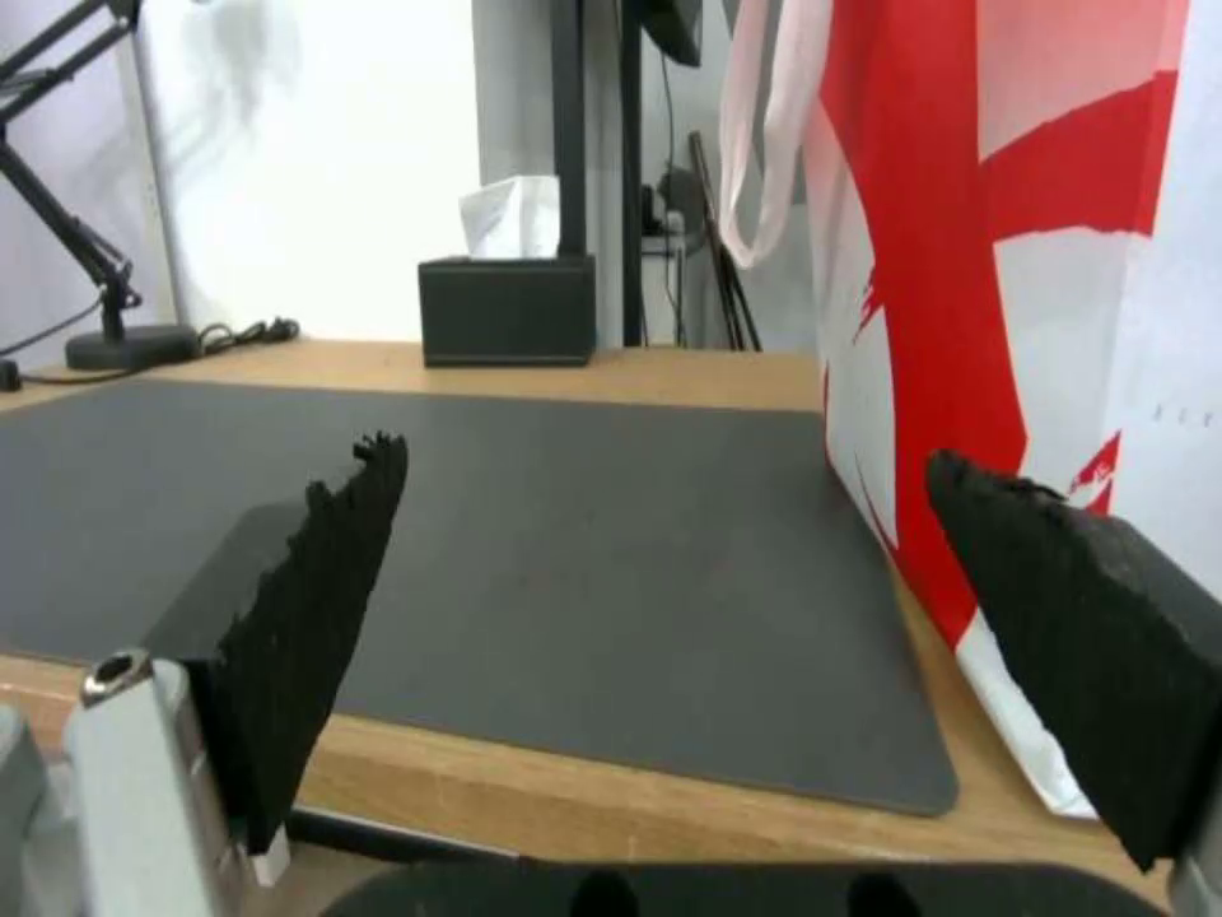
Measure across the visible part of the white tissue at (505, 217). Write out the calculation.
Real size ≈ 12.0 cm
Edges: (462, 217), (559, 217)
Size in the image = 559 - 462 = 97 px
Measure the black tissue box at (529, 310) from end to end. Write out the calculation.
Real size ≈ 20.9 cm
Edges: (422, 313), (595, 309)
Size in the image = sqrt((595 - 422)^2 + (313 - 309)^2) = 173 px
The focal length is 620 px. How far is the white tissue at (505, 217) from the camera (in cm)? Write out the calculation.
Distance = focal length * real size / size in the image = 620 * 12.0 / 97 = 76.7 cm
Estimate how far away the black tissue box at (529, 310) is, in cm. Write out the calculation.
Distance = focal length * real size / size in the image = 620 * 20.9 / 173 = 74.9 cm
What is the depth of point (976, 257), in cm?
19.5
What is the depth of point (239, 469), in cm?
47.3
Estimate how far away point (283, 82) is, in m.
0.892
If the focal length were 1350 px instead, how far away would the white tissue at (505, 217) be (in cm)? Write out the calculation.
Distance = focal length * real size / size in the image = 1350 * 12.0 / 97 = 167.0 cm
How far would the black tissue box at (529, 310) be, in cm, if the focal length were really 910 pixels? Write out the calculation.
Distance = focal length * real size / size in the image = 910 * 20.9 / 173 = 109.9 cm
